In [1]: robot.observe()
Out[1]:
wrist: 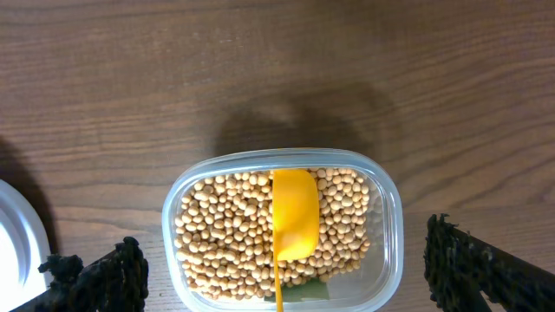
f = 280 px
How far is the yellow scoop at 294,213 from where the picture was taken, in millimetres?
195 mm
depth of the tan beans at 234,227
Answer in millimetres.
201 mm
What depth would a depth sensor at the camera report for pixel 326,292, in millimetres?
209 mm
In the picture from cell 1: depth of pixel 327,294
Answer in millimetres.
209 mm
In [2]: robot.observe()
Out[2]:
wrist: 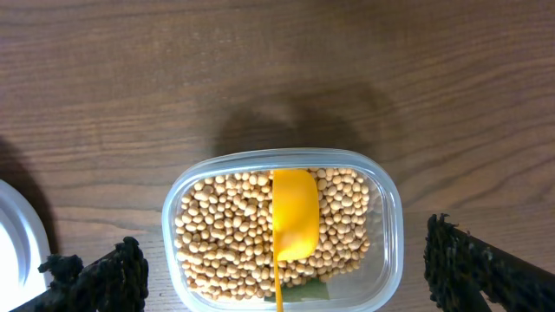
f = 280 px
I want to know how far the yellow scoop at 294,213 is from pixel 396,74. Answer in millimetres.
148 mm
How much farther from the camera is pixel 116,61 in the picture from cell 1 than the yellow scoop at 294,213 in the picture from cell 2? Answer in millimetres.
53 mm
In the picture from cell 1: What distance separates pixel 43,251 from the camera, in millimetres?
263 mm
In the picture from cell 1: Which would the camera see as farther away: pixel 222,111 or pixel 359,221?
pixel 222,111
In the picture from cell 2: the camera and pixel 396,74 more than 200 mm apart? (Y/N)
Y
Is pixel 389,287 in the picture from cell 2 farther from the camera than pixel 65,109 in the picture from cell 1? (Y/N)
N
